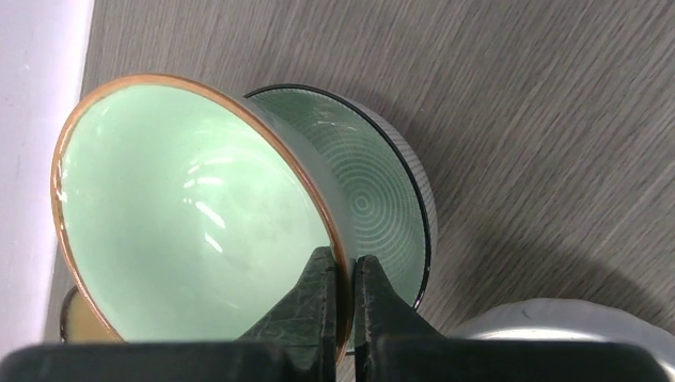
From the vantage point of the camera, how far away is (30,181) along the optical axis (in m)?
0.375

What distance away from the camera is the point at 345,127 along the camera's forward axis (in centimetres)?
16.4

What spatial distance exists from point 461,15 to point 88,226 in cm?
16.7

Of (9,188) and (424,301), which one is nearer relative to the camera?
(424,301)

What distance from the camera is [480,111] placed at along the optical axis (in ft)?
0.637

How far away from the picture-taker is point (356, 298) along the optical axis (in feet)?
0.332

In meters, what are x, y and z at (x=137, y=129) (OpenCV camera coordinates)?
(-0.067, -0.020, 0.158)

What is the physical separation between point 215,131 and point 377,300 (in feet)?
0.304

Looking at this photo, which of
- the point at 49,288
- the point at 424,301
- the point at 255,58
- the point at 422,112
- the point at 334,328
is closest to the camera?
the point at 334,328

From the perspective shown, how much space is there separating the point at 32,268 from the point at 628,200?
0.469 metres

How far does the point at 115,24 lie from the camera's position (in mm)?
300

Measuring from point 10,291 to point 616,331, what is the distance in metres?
0.487

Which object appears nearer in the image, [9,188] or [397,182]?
[397,182]

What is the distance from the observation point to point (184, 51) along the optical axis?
10.83 inches

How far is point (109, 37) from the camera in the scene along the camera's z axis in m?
0.307

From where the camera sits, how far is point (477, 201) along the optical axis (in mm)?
203

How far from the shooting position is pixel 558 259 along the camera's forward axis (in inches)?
7.47

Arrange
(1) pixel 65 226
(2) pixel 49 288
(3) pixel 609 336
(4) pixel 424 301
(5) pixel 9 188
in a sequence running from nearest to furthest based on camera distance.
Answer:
(3) pixel 609 336 → (1) pixel 65 226 → (4) pixel 424 301 → (5) pixel 9 188 → (2) pixel 49 288

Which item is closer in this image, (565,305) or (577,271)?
(565,305)

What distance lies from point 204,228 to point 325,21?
0.373 ft

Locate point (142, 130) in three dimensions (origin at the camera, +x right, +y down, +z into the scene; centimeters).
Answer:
(-6.5, -2.0, 15.9)

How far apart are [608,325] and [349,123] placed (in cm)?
10.3

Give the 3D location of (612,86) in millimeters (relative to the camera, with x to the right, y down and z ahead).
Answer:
(102, -39, 167)
